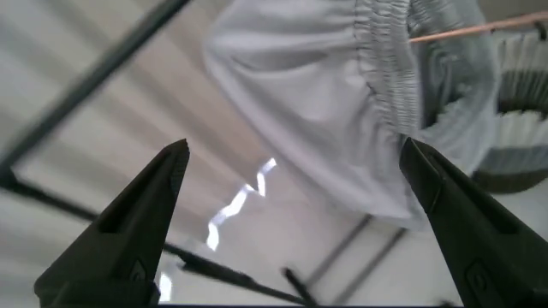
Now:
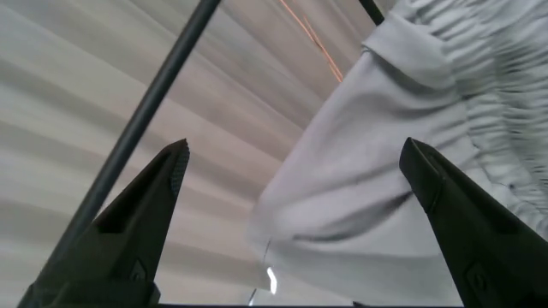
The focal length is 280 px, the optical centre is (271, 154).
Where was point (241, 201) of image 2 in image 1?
[206, 157]
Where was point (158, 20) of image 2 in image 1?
out of view
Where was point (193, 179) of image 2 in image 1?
[164, 122]
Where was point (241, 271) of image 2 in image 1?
[187, 223]
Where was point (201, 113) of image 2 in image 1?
[189, 59]
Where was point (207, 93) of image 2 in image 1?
[200, 41]
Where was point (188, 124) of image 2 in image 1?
[173, 66]
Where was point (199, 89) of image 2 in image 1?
[193, 34]
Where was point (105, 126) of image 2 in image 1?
[86, 41]
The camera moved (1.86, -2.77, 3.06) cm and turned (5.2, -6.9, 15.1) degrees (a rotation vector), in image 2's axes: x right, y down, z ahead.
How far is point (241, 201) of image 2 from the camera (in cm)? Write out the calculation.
Same point in image 1: (206, 157)
Lens distortion: small
Corrected for the turn = (206, 157) rotated by (-5.2, 6.9, -15.1) degrees = (246, 194)
Shift in y = 194 - 201 = -7 px, too small to triangulate
Depth by eye: about 132.4 cm
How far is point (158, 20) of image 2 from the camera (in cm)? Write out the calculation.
Same point in image 1: out of view, so can't triangulate
Depth by eye: about 90.6 cm
